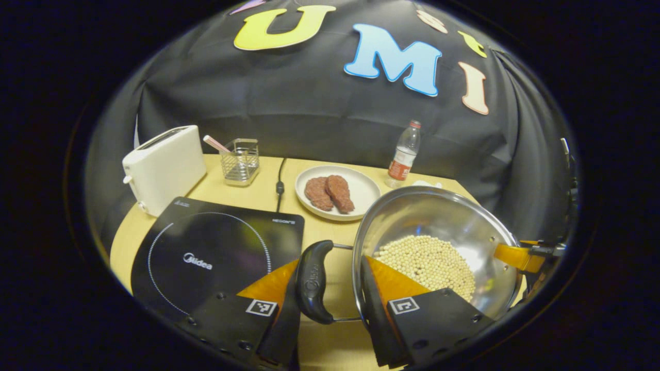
[request] The point at (305, 281) is how far from the camera?
A) 0.052 m
B) 0.088 m
[reply] B
[request] Estimate depth: the point at (326, 88).
A) 0.445 m
B) 0.689 m
[reply] A
[request] Please determine whether the point at (376, 173) is closer to the camera than the point at (238, 209).
A) No
B) Yes
[reply] A
[request] Checking: how far is the point at (372, 115) from the point at (443, 120)?
A) 0.325 m
B) 0.177 m
[reply] A
[request] Work out how far the point at (372, 115) is from the camera's viewpoint.
A) 2.070 m
B) 1.299 m
C) 0.511 m
D) 0.815 m
[reply] C
[request] I'd like the distance from the camera to the point at (443, 120).
A) 0.510 m
B) 0.325 m
[reply] A
[request] How far from the camera would you say the point at (363, 86) is?
A) 3.177 m
B) 0.445 m
C) 0.857 m
D) 1.650 m
[reply] B
